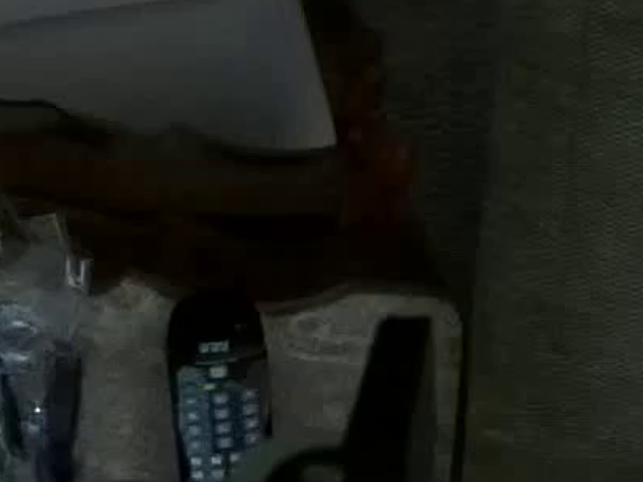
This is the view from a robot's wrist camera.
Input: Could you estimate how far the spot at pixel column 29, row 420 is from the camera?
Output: Approx. 0.609 metres
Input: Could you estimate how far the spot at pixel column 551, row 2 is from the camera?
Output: Approx. 0.499 metres
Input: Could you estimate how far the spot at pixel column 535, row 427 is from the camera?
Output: Approx. 0.546 metres
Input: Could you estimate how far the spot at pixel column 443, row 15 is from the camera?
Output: Approx. 1.124 metres
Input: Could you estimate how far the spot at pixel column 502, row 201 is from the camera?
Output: Approx. 0.551 metres
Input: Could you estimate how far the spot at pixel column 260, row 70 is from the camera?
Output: Approx. 1.018 metres
